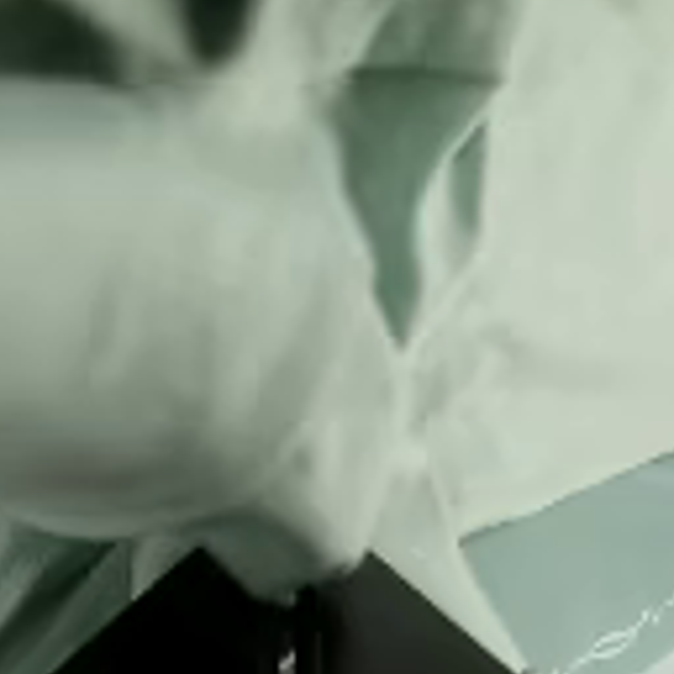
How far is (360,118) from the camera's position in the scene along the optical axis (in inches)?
6.96

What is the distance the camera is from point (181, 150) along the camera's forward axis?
0.510ft

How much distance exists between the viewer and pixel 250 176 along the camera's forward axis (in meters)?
0.164

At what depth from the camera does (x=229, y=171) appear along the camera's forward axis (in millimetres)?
161

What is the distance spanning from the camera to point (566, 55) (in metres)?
0.201

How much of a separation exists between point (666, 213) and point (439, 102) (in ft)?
0.250

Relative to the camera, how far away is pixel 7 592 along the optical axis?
0.559ft

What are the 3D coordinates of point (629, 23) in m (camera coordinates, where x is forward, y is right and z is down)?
(0.209, 0.048, -0.051)

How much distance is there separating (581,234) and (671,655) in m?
0.153

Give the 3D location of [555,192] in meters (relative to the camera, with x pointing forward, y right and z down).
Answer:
(0.216, 0.037, -0.025)

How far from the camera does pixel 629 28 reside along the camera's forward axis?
0.209m

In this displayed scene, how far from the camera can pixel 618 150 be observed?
223mm

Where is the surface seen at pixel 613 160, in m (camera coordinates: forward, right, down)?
(0.223, 0.048, -0.031)

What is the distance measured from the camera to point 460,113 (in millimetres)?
183

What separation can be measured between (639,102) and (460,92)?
51 mm
